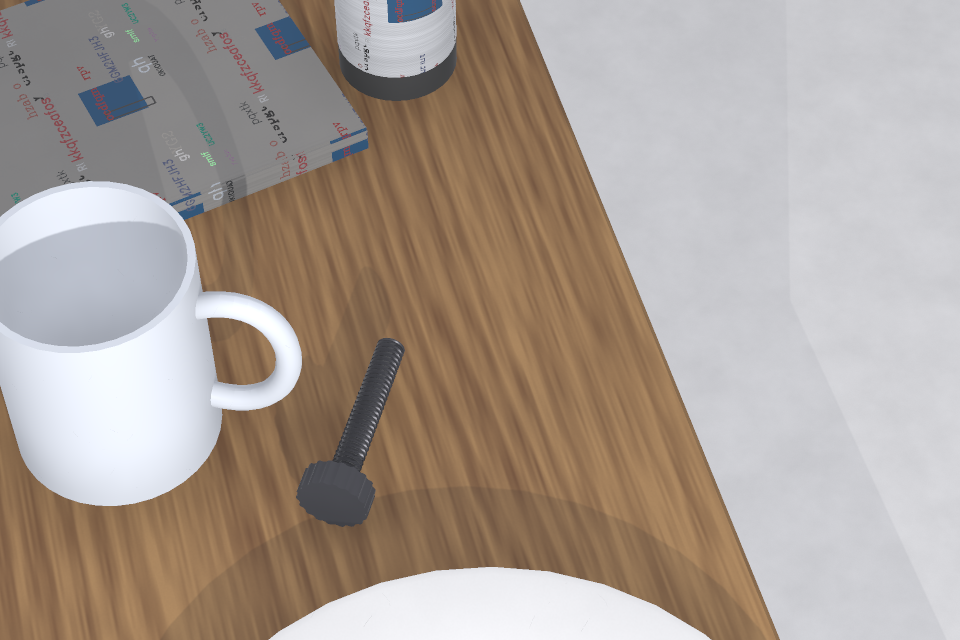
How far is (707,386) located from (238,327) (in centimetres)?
115.2

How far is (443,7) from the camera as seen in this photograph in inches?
38.07

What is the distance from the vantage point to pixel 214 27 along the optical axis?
1.009m

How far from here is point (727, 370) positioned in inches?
80.18

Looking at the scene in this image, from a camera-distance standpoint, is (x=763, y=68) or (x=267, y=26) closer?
(x=267, y=26)

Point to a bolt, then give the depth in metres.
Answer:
[342, 476], 0.837 metres

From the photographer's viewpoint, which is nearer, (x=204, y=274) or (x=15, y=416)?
(x=15, y=416)

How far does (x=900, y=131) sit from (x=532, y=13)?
40.6cm

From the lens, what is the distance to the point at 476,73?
100.7 cm

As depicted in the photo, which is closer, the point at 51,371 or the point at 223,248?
the point at 51,371

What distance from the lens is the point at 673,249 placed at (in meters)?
2.128

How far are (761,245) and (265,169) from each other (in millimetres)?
1229

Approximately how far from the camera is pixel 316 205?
37.72 inches

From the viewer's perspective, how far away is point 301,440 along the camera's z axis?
0.881 metres

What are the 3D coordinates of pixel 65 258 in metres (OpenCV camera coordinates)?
(-0.162, -0.024, 0.861)

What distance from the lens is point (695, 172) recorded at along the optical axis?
7.183 feet

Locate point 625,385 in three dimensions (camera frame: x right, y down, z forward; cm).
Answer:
(5.9, 2.7, 89.6)

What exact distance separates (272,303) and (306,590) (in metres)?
0.141
